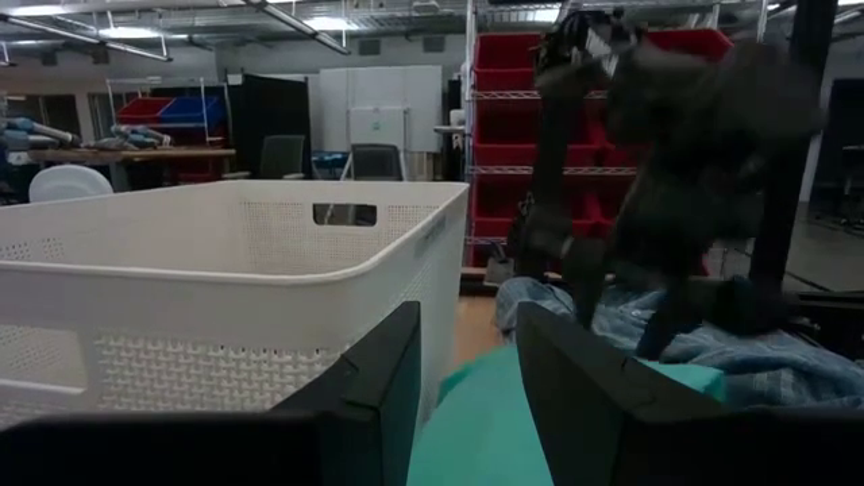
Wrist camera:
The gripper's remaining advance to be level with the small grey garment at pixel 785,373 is 0.164m.
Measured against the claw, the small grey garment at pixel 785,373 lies right.
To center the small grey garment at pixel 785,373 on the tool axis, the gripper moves 0.238m right and 0.134m down.
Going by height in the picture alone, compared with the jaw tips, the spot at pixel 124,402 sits lower.
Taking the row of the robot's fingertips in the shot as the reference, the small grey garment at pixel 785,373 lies below it.
